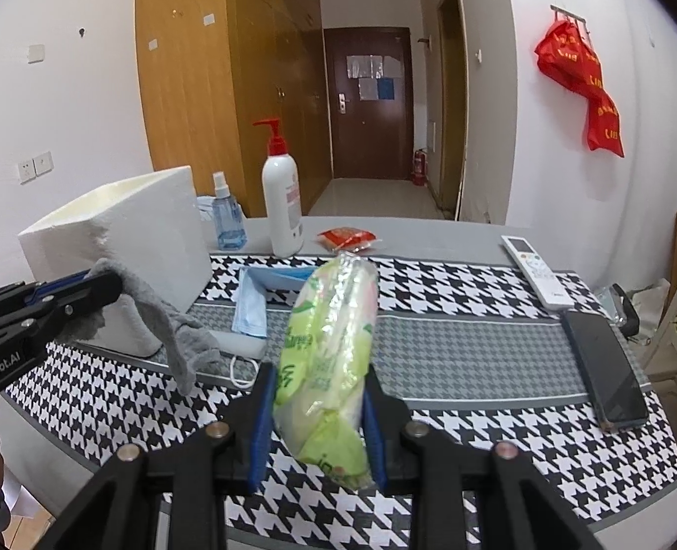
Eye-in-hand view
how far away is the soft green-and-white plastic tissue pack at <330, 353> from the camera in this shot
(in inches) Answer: 4.1in
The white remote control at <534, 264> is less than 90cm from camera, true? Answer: yes
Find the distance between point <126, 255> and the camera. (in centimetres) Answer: 22.4cm
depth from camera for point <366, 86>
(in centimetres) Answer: 317.9cm
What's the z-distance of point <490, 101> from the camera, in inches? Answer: 49.5in
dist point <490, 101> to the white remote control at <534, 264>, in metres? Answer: 1.363m
